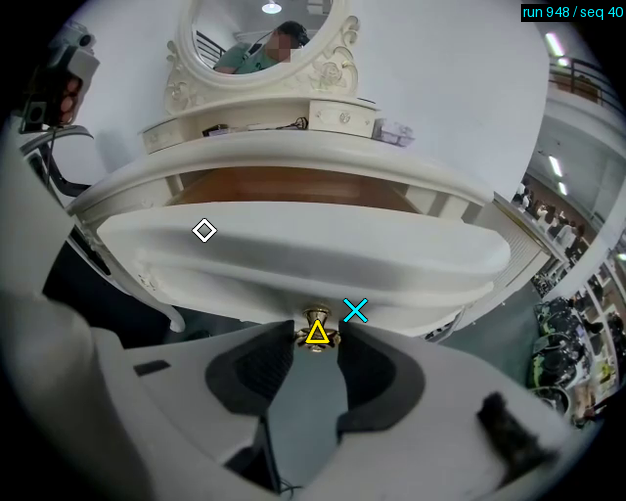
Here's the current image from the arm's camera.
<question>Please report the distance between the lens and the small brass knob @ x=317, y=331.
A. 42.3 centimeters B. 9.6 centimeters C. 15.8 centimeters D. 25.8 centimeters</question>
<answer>B. 9.6 centimeters</answer>
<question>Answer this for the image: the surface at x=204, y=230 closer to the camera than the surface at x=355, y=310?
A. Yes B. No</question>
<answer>A. Yes</answer>
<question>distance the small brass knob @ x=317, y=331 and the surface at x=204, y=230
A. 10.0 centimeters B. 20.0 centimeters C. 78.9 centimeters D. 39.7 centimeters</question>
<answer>A. 10.0 centimeters</answer>
